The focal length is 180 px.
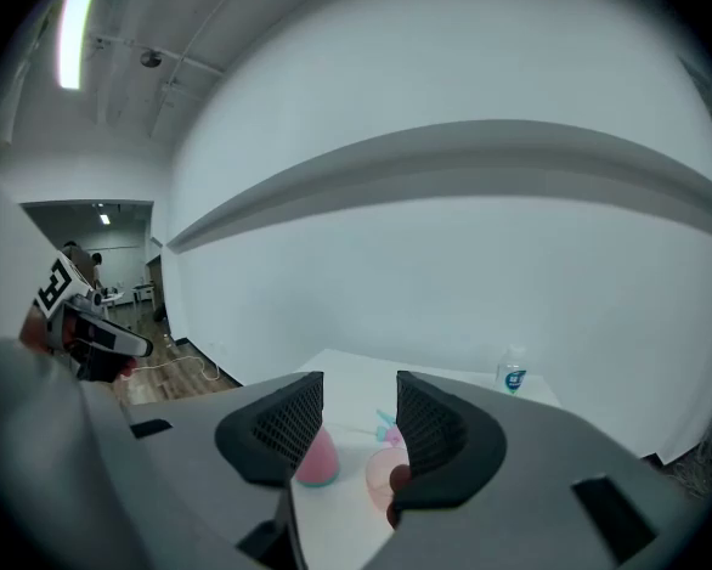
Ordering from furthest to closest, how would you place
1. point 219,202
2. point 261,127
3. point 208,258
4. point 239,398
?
point 208,258, point 219,202, point 261,127, point 239,398

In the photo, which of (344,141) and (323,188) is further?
(323,188)

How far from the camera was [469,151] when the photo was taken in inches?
17.91

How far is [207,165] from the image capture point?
1.04 meters

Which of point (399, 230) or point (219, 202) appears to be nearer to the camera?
point (399, 230)

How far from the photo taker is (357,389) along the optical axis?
49.7 centimetres

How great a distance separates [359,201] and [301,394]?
0.69 m

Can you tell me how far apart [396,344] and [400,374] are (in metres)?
0.59

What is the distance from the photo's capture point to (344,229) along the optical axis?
0.71m

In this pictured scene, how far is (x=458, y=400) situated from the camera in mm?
66

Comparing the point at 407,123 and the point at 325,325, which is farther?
the point at 325,325

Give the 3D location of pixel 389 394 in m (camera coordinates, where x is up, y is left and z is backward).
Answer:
(-0.305, -0.092, -0.468)

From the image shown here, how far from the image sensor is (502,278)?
18.49 inches

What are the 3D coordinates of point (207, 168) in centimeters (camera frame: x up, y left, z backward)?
(87.5, 113.0, -103.3)

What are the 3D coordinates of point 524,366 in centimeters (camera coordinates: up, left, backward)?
(-17.5, -35.5, -29.0)

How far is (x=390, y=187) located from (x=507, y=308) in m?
0.55

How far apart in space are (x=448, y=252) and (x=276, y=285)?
83.5 centimetres

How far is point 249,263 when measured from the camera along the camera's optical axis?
1.06 m

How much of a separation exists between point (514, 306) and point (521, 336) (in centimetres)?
10.1

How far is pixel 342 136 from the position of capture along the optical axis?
0.50m

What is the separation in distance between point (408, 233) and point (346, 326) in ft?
1.43

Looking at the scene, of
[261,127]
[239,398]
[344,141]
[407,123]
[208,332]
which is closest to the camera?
[239,398]

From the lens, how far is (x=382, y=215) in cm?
62.8
